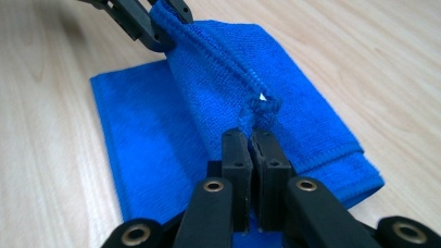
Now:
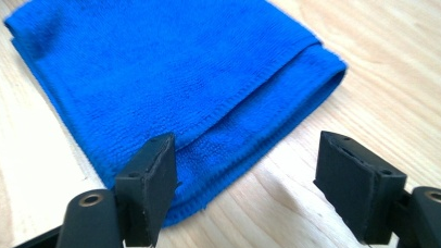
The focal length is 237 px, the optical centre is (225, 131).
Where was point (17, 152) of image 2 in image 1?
[94, 174]
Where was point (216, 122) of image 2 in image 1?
hidden
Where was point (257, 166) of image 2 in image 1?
hidden
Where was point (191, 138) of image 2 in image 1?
hidden
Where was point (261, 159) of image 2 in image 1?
hidden
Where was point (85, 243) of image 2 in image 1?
on the gripper
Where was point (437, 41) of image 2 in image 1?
out of view
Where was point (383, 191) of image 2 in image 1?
on the gripper
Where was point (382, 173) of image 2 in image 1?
on the gripper
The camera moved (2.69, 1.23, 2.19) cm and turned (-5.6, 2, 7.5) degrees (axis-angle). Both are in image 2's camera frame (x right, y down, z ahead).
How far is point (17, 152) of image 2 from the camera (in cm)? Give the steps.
In image 1: (94, 174)
Lens distortion: small
With the camera's turn undone = (94, 174) rotated by (5.6, -2, -7.5) degrees = (91, 168)
Shift in x = 91 - 17 = 74 px
Pixels from centre = 91 - 225 = -134 px
Depth = (focal length × move right - pixels from centre × move ahead) / shift = (237 × 2.69 - (-134) × 2.19) / 74 = (637.53 - (-293.46)) / 74 = 930.99 / 74 = 12.6 cm
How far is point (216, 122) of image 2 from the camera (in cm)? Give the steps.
In image 1: hidden, so can't triangulate
Depth ≈ 10.6 cm
